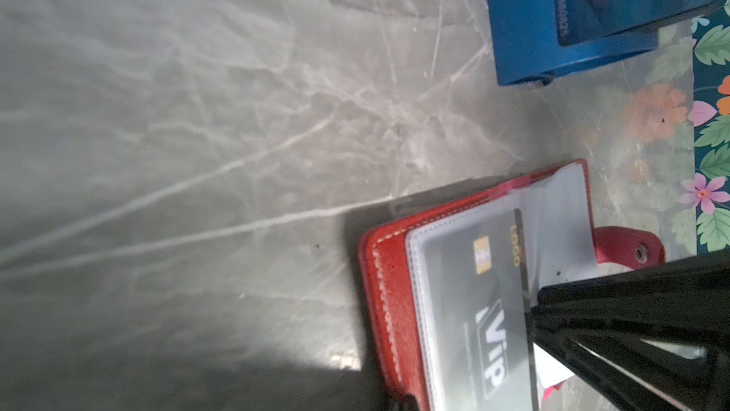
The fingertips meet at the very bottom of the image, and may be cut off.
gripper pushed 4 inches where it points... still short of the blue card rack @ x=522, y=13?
no
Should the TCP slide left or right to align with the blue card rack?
My answer: right.
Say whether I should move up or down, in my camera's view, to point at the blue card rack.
Up, as the camera sees it.
